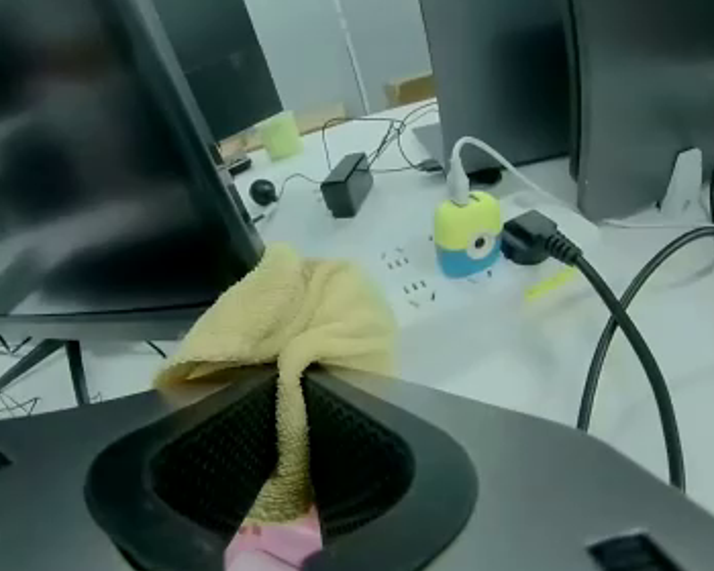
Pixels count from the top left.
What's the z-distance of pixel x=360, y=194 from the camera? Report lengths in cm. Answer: The estimated depth of pixel x=360, y=194 from the camera is 39.8 cm.
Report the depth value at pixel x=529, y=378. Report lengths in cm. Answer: Seen from the camera, pixel x=529, y=378 lies at a depth of 17.6 cm.
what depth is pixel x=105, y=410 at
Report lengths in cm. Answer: The distance from the camera to pixel x=105, y=410 is 7.4 cm.
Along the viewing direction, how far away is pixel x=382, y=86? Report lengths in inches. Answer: The distance from the camera to pixel x=382, y=86 is 84.4 in.
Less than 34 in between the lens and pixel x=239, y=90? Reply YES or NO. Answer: YES
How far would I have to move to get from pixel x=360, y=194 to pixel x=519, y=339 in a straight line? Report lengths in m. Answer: Between pixel x=360, y=194 and pixel x=519, y=339, the distance is 0.273 m.
